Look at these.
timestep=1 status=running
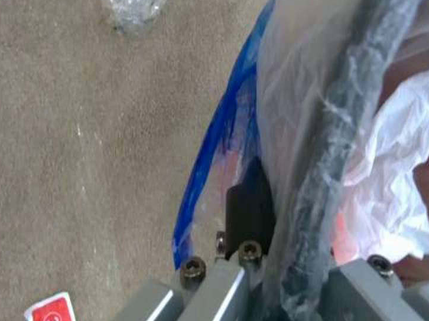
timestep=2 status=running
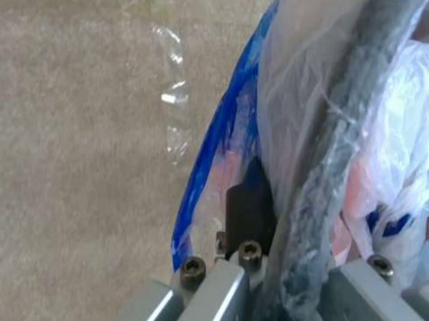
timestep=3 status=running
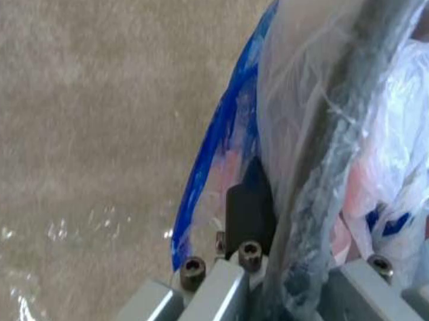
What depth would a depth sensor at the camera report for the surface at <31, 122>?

43.1 cm

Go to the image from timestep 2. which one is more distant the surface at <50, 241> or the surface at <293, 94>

the surface at <50, 241>

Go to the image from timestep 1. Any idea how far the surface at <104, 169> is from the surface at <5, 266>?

14.1 cm

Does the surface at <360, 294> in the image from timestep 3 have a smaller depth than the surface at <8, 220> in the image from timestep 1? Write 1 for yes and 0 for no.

1

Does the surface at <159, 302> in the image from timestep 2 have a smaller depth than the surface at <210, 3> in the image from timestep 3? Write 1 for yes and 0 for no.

1

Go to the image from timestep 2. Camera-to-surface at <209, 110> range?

50.4 cm

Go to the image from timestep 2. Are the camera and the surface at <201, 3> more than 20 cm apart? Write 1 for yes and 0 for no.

1

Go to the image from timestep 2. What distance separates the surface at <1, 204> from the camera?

41.5 cm

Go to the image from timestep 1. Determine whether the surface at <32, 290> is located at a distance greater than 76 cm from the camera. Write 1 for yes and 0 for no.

0

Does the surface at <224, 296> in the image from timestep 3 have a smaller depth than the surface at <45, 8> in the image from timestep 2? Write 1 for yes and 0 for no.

1

